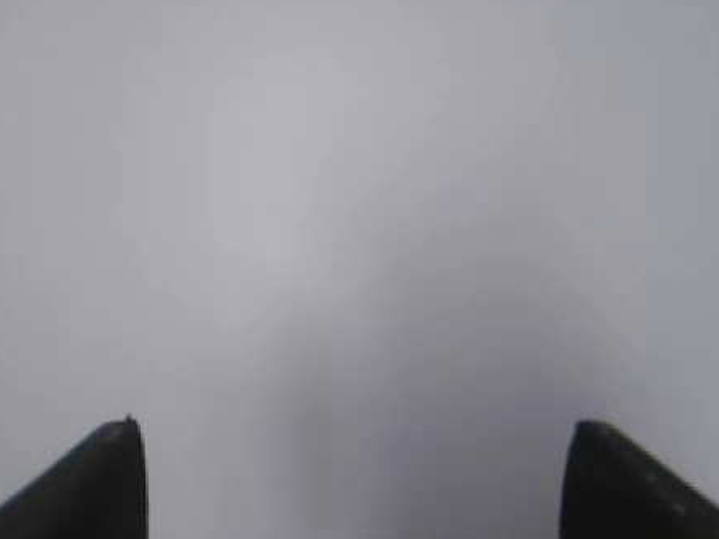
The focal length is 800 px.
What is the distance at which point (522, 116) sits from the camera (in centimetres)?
25.2

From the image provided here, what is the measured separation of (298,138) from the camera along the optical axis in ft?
0.831

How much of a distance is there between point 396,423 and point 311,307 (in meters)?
0.045

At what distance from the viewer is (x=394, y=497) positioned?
0.251 meters

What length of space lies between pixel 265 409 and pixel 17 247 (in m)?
0.095

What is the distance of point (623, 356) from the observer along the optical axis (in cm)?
24.9

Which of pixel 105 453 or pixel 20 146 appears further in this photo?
pixel 20 146

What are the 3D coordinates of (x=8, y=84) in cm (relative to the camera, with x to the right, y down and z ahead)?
(-11.2, -5.9, 25.5)

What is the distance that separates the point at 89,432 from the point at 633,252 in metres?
0.179

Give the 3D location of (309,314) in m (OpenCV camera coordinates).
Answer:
(-0.016, 0.014, 0.253)

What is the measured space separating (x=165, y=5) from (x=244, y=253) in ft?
0.272

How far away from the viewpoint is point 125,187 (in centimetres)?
25.4

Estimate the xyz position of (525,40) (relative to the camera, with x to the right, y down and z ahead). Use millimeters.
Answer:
(51, -71, 252)

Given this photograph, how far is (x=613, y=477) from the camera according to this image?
0.328 ft

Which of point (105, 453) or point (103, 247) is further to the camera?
point (103, 247)

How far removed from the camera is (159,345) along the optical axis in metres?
0.254

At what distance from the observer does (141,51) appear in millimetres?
255

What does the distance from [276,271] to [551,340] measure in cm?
8.8

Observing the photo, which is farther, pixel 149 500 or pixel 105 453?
pixel 149 500

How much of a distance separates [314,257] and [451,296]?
0.045 meters

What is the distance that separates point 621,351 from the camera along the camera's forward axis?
0.249 meters
